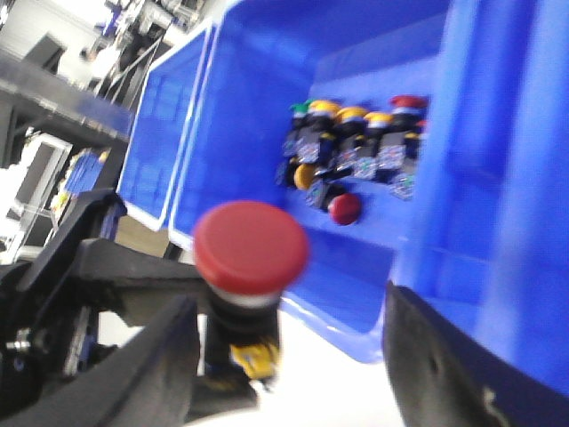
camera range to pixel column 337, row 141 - 53cm
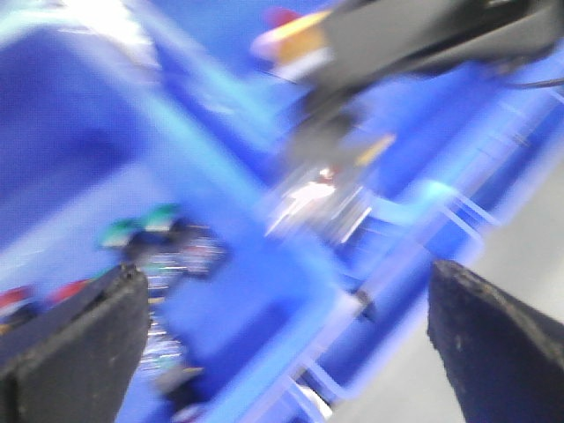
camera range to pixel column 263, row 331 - 40cm
